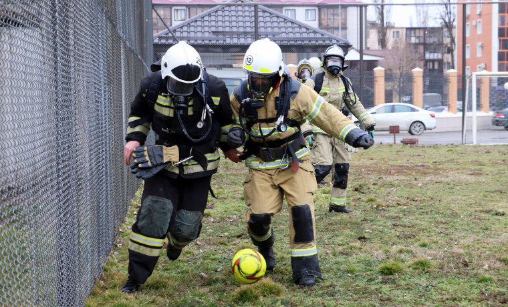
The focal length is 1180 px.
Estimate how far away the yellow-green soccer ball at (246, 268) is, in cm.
921.9
